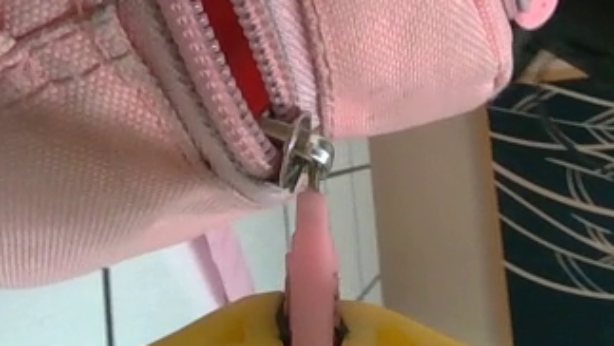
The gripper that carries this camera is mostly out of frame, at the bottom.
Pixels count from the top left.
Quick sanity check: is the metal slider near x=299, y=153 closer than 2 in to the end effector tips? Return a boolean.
true
